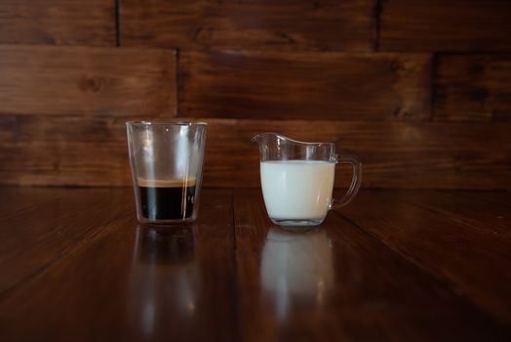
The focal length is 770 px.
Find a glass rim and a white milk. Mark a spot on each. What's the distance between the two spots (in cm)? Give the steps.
Glass rim: pixel (166, 122), depth ≈ 74.4 cm
White milk: pixel (296, 189), depth ≈ 73.1 cm
Offset in the image plane ≈ 14.1 cm
Depth offset = 74.4 - 73.1 = 1.3 cm
Distance = √(offset in the image plane² + depth offset²) = √(14.1² + 1.3²) = 14.2 cm
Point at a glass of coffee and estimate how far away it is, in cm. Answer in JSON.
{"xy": [166, 169], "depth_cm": 74.4}
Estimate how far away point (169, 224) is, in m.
0.76
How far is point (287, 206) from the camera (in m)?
0.74
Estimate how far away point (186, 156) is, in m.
0.75
